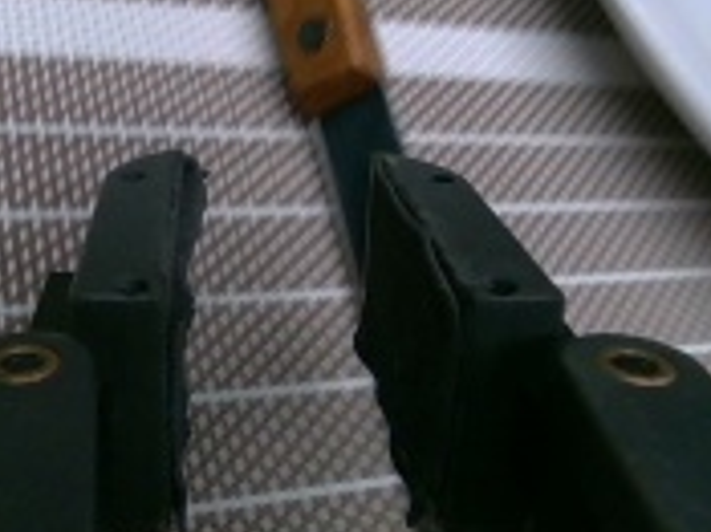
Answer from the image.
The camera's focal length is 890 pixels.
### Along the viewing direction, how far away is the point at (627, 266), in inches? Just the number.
6.0

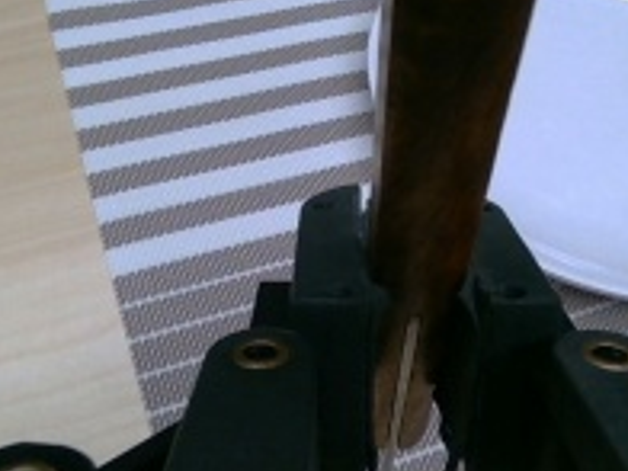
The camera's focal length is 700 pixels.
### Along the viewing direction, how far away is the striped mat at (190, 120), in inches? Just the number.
11.0

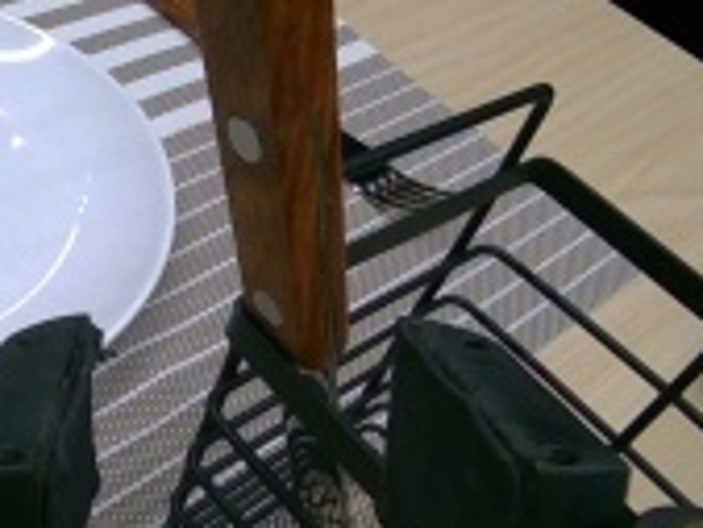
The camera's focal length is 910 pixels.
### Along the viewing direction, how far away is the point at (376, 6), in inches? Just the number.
18.3

